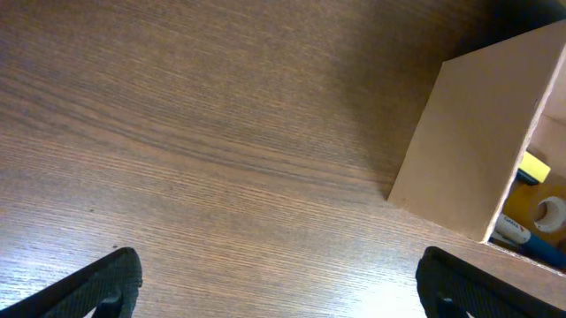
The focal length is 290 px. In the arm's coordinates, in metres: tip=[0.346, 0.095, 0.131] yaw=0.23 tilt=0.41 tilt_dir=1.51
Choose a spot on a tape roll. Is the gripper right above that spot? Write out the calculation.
Tape roll: at (535, 206)
Going straight down, the gripper lands at: (260, 190)
Gap right in the picture ~ 0.263 m
Gap up in the picture ~ -0.018 m
Picture right, in the arm's axes = (cos(yaw), sin(yaw)) = (cos(0.23), sin(0.23)) = (0.974, 0.228)
Picture up, in the arm's axes = (-sin(yaw), cos(yaw)) = (-0.228, 0.974)
Move = gap right * picture right + gap up * picture up = 0.263 * (0.974, 0.228) + (-0.018) * (-0.228, 0.974) = (0.260, 0.042) m
New position = tip + move = (0.346, 0.095) + (0.260, 0.042) = (0.606, 0.137) m
Distance to move = sqrt(0.260**2 + 0.042**2) = 0.263 m
Lined up (within 0.02 m)? 0.263 >= 0.02, so no
